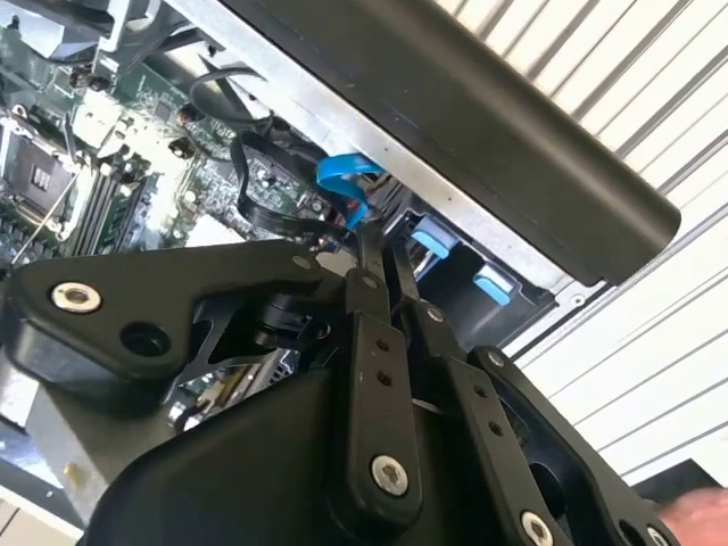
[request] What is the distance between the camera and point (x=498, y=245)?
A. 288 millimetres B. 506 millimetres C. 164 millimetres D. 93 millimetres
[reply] C
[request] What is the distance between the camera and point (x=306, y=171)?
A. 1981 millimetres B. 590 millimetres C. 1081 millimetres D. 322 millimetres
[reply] D
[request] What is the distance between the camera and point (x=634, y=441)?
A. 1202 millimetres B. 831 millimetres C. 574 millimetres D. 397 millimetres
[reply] D
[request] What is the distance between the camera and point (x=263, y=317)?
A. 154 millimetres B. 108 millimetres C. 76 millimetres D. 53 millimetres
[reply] B
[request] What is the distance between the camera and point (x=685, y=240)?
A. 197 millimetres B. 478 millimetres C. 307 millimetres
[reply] C
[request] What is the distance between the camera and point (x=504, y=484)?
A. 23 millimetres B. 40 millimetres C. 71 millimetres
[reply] C
